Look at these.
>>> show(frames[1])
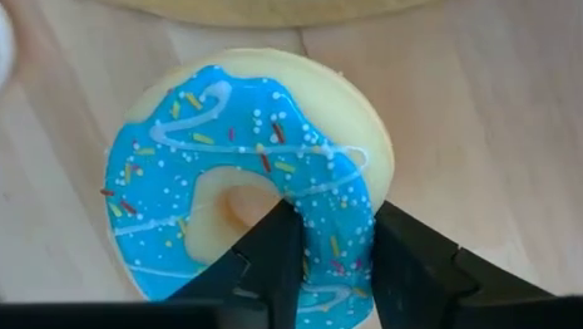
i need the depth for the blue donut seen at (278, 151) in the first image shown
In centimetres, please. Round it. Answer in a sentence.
In camera coordinates, the blue donut seen at (278, 151) in the first image shown has a depth of 9 cm.
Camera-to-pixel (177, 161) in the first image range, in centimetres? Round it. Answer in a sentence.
From where the picture was taken, pixel (177, 161) in the first image is about 9 cm away.
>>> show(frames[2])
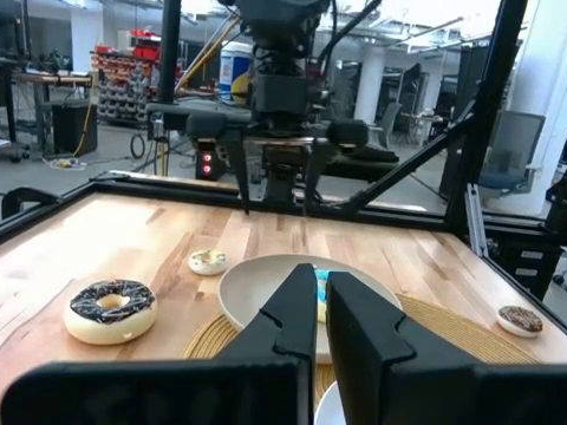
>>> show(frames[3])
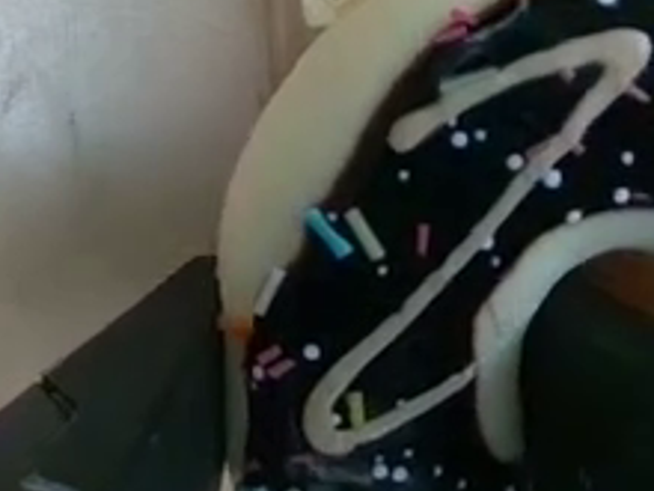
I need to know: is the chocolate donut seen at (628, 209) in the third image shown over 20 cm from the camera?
no
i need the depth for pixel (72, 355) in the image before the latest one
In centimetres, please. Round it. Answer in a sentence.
By my estimate, pixel (72, 355) in the image before the latest one is 33 cm from the camera.
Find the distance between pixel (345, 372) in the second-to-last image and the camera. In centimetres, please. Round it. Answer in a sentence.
The camera sees pixel (345, 372) in the second-to-last image at a depth of 8 cm.
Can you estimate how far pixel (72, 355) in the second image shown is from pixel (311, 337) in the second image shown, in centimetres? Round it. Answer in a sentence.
A straight line from pixel (311, 337) in the second image shown to pixel (72, 355) in the second image shown would be 34 cm long.
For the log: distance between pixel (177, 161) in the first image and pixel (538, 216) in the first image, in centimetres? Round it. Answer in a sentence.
The estimated distance from pixel (538, 216) in the first image to pixel (177, 161) in the first image is 12 cm.
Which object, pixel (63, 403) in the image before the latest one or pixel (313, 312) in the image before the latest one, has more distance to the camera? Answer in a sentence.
Looking at pixel (63, 403) in the image before the latest one and pixel (313, 312) in the image before the latest one, the one further back is pixel (313, 312) in the image before the latest one.
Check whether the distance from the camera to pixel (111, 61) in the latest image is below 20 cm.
yes
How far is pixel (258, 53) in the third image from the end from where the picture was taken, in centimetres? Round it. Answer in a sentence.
The distance between the camera and pixel (258, 53) in the third image from the end comes out to 9 cm.
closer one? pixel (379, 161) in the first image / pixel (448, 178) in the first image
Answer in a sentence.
Comparing how far pixel (379, 161) in the first image and pixel (448, 178) in the first image are from the camera, the nearer is pixel (379, 161) in the first image.
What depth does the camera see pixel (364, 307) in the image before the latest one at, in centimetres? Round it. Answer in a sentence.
The depth at pixel (364, 307) in the image before the latest one is 8 cm.
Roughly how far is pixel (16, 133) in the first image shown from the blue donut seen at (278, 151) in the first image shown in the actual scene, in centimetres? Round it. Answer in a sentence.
The blue donut seen at (278, 151) in the first image shown lies at a distance from pixel (16, 133) in the first image shown of about 14 cm.
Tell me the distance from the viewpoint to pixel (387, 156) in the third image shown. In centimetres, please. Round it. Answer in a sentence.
The depth of pixel (387, 156) in the third image shown is 9 cm.
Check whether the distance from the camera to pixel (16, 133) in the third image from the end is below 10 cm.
no
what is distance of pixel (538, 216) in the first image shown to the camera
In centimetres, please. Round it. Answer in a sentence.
From the lens, pixel (538, 216) in the first image shown is about 14 cm away.
